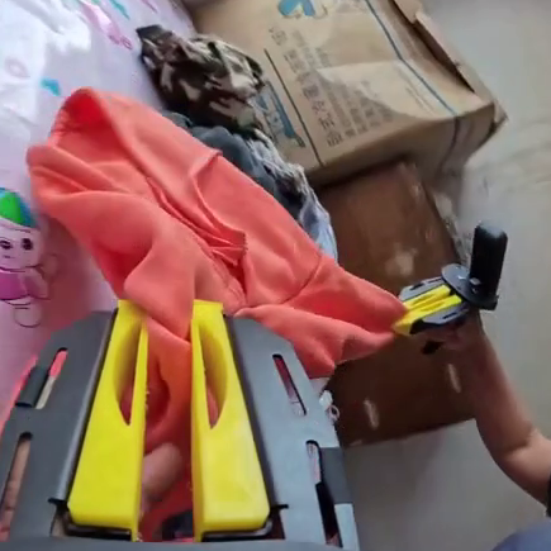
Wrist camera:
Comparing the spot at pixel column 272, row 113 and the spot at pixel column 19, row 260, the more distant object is the spot at pixel column 272, row 113.
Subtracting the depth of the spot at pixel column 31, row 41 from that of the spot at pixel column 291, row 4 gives four feet.
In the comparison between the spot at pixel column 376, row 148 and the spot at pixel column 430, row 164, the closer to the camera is the spot at pixel column 376, row 148.
